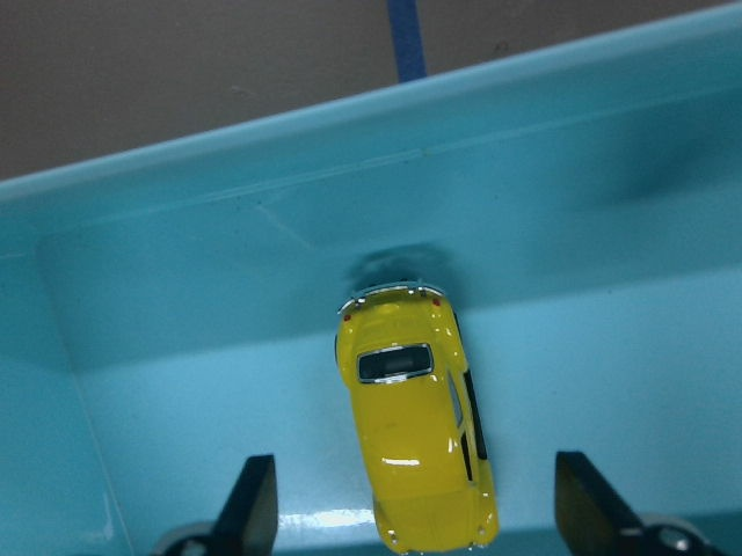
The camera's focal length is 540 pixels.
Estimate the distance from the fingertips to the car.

about 38 mm

